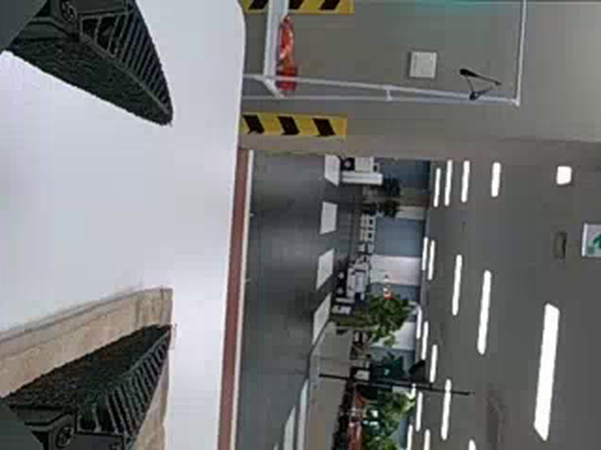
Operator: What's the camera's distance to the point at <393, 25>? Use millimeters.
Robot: 2020
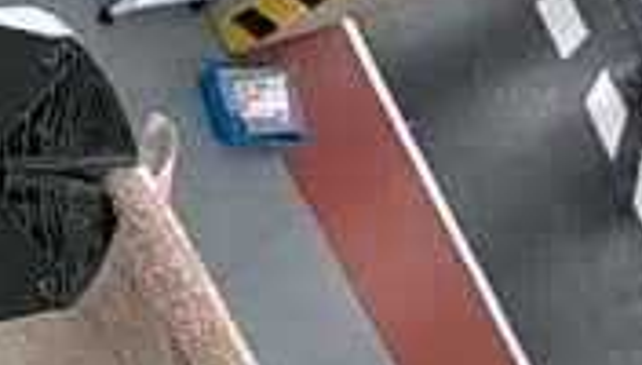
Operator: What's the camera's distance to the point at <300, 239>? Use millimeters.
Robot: 2220
